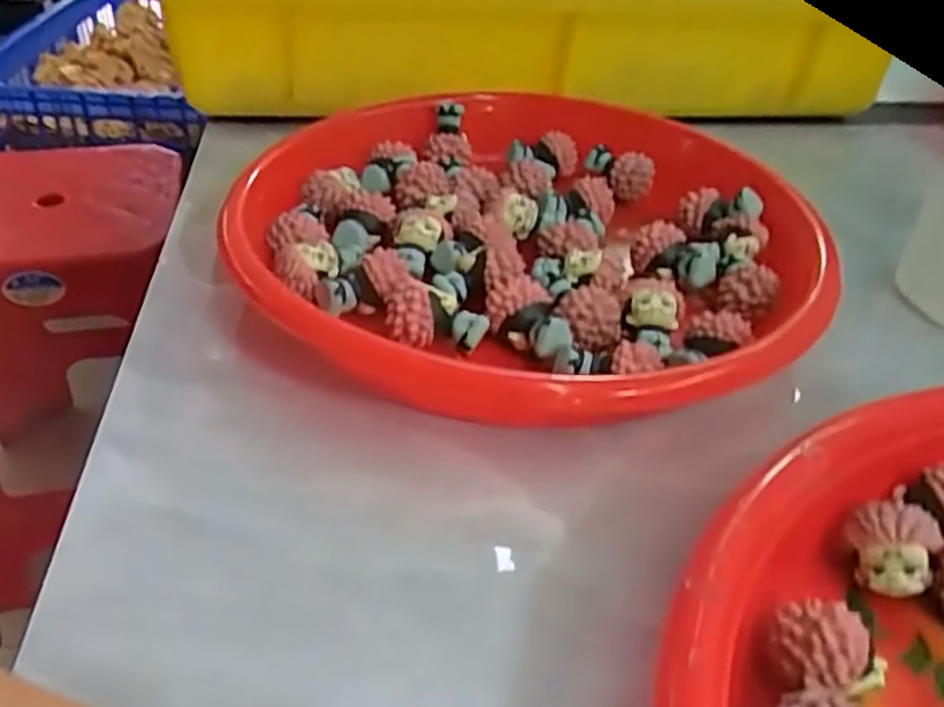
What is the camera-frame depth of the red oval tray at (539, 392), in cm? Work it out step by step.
Opposite edges: (219, 255), (838, 255)
Physical size parallel to the image plane ~ 20.9 cm
Size in the image = 838 - 219 = 619 px
Focal length ~ 790 px
Distance = focal length * physical size / size in the image = 790 * 20.9 / 619 = 26.7 cm
